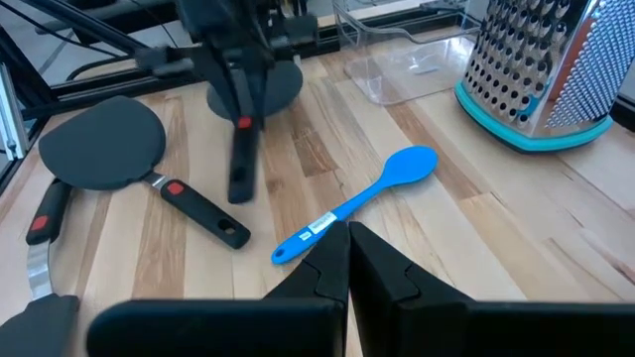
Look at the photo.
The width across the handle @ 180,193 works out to 0.9 inches.
